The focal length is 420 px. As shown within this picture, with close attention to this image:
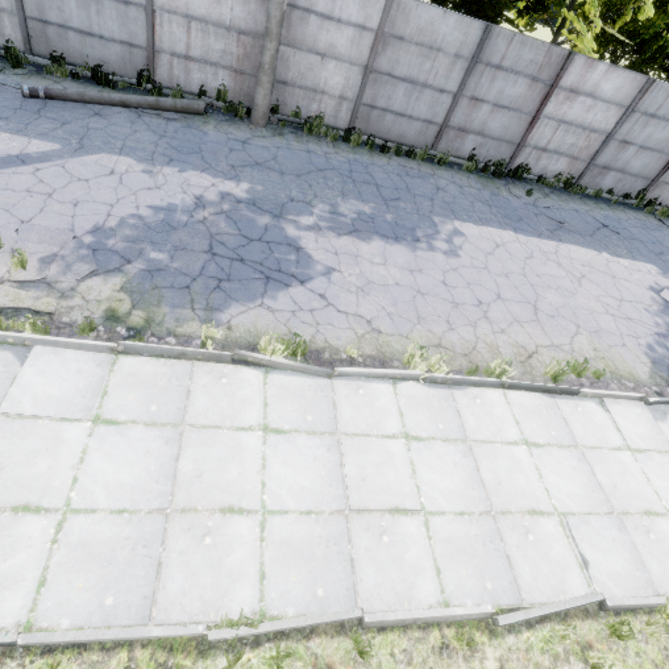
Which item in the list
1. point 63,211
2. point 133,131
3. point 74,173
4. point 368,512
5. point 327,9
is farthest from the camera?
point 327,9

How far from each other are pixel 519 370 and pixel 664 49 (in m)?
16.9

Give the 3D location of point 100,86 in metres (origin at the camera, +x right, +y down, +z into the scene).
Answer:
(-6.12, -6.51, 10.47)

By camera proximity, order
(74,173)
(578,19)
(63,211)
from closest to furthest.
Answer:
(63,211), (74,173), (578,19)

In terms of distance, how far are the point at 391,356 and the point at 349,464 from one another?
2116 mm

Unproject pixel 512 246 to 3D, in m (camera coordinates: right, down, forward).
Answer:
(4.59, -2.28, 10.79)

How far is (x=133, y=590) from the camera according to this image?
162 inches

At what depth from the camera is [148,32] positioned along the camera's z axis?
10.3 metres

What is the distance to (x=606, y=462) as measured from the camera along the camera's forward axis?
683 centimetres

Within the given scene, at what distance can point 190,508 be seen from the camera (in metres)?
4.69

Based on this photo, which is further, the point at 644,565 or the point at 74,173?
the point at 74,173

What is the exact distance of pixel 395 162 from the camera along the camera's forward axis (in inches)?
486

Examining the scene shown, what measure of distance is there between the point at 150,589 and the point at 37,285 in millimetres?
4430

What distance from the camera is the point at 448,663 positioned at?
177 inches

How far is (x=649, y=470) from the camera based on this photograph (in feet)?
22.9

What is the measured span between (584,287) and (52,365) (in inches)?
434

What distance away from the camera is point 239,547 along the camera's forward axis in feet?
15.1

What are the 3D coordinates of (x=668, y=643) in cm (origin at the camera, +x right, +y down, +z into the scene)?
(388, 357, 527)

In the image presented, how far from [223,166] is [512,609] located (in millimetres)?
9491

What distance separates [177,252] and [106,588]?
4977 millimetres

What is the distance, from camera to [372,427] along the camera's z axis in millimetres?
6029

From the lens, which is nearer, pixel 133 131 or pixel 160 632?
pixel 160 632

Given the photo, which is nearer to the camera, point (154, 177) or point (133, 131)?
point (154, 177)
